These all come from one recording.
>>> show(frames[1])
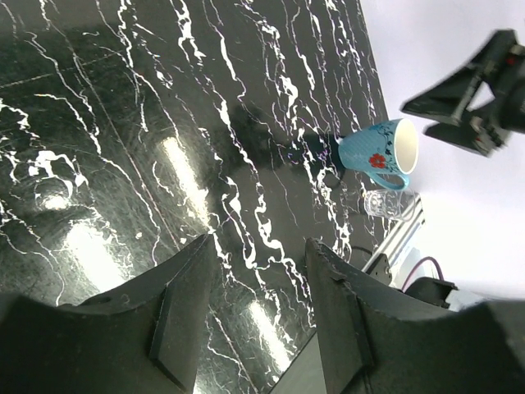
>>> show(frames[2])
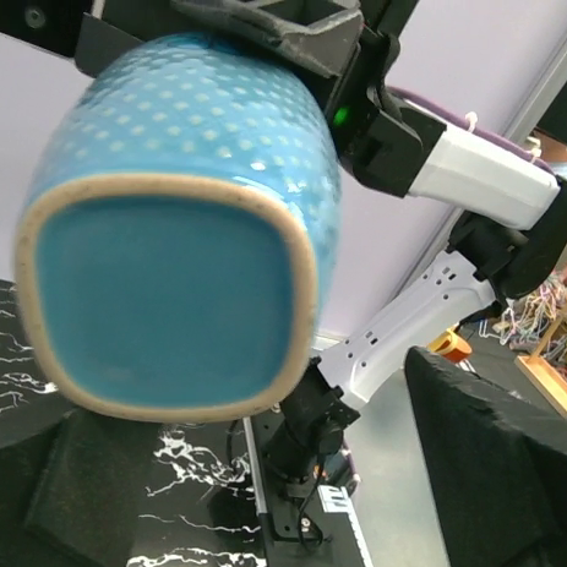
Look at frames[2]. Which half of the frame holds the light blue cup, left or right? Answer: Left
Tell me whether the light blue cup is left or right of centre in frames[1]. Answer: Right
